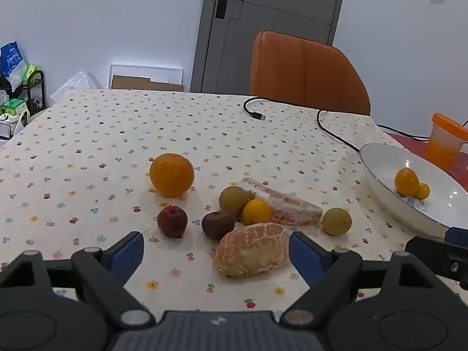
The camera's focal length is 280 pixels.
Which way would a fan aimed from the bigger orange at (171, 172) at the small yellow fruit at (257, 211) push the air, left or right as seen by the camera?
right

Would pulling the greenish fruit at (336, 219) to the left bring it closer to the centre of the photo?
yes

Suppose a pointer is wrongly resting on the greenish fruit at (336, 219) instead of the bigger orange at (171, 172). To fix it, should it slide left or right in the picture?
left

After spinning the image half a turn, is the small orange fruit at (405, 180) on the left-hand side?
yes

